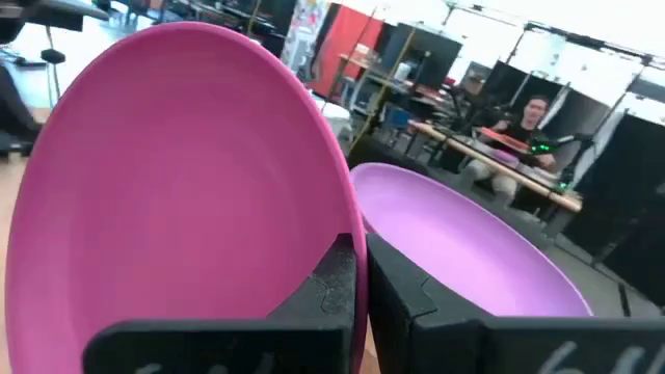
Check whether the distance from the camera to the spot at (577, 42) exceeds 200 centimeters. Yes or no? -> yes
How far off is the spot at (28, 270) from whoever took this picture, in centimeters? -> 15.3 centimeters
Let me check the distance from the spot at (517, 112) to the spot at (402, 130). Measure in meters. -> 1.132 meters
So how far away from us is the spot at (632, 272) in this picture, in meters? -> 3.152 meters
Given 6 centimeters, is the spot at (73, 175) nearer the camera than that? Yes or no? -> no
